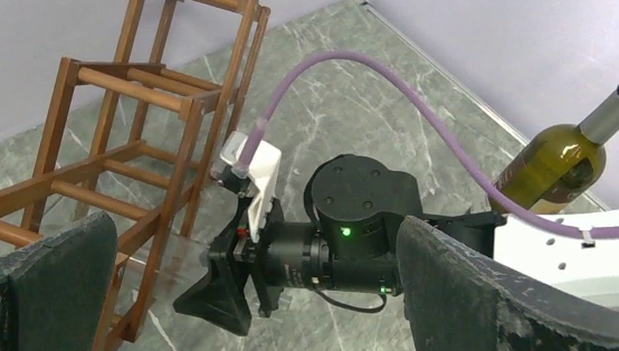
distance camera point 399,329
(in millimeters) Roughly 576 mm
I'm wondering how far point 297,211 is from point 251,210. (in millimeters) Roughly 262 mm
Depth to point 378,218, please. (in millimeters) Roughly 325 mm
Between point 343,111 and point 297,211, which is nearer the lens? Point 297,211
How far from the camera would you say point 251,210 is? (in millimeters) Roughly 377 mm
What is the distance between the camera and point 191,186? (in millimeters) Roughly 509 mm
